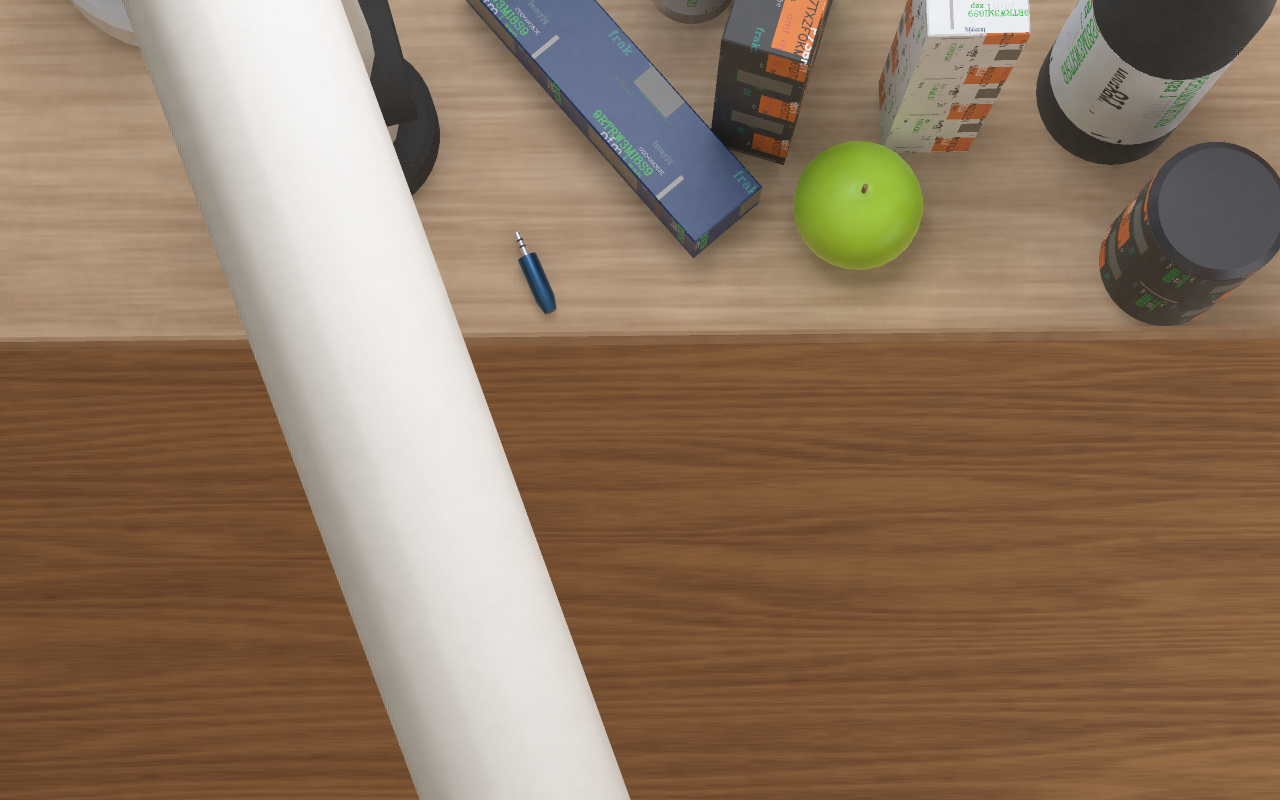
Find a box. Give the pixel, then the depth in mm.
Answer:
[948, 71], 1046 mm

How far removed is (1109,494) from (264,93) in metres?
1.611

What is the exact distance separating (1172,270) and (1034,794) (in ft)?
3.409

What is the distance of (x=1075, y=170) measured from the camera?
1185 mm

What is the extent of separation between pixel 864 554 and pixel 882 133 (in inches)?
36.13

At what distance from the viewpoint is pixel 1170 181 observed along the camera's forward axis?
41.70 inches

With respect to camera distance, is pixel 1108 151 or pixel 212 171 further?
pixel 1108 151

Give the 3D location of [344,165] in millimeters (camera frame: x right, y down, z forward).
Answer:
(-70, -56, 545)

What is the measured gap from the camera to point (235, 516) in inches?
80.92

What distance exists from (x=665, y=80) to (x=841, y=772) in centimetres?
100.8

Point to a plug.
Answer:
[536, 277]

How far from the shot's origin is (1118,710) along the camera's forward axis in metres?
2.029

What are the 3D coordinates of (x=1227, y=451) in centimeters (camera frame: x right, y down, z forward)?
(53.1, 4.7, 206.4)

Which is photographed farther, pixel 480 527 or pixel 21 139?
pixel 21 139

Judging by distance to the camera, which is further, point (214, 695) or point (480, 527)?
point (214, 695)

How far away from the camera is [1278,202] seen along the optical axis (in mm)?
1058

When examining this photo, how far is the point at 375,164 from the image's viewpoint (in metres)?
0.552

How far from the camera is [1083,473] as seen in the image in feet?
6.763

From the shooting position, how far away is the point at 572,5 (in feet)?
3.811
